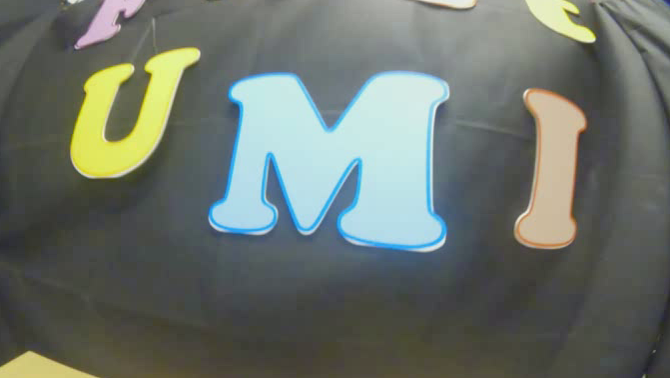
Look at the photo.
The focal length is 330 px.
the spot at pixel x=453, y=161 camera depth - 44 centimeters
the spot at pixel x=374, y=268 camera depth - 42 centimeters
the spot at pixel x=489, y=313 camera depth - 42 centimeters
the spot at pixel x=266, y=255 camera depth - 43 centimeters
the spot at pixel x=455, y=271 camera depth - 42 centimeters
the spot at pixel x=228, y=279 camera depth - 43 centimeters
camera depth of the spot at pixel x=560, y=261 - 43 centimeters
